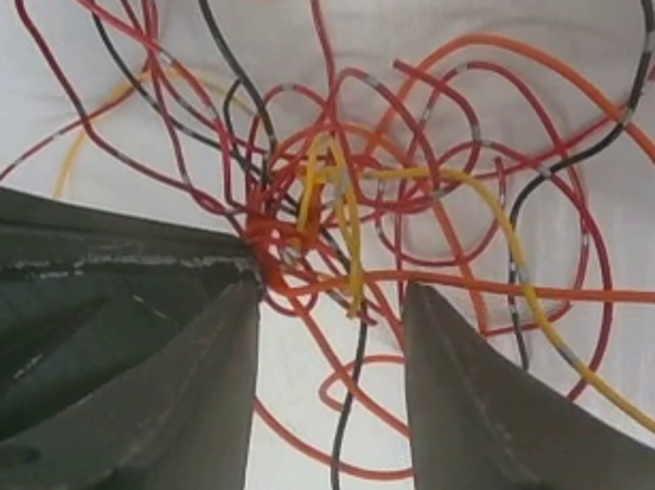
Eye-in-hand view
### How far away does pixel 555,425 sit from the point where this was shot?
Roughly 8 cm from the viewpoint.

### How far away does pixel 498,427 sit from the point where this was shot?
Roughly 8 cm from the viewpoint.

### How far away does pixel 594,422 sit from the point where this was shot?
Roughly 9 cm from the viewpoint.

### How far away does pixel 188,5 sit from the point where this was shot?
Roughly 22 cm from the viewpoint.

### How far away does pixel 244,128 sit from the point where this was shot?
Roughly 23 cm from the viewpoint.

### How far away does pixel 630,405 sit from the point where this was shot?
Roughly 20 cm from the viewpoint.

